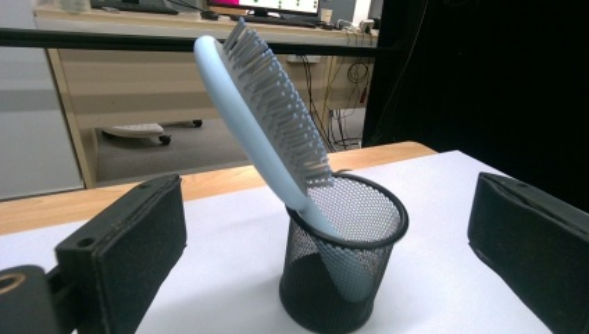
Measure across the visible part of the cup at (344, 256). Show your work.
True size ≈ 7.2 cm
Endpoints: (289, 233), (382, 273)
Size in the image = √((382 − 289)² + (273 − 233)²) = 101 px
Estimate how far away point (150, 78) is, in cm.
121.7
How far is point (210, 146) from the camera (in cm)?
186.9
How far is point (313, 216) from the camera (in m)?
0.201
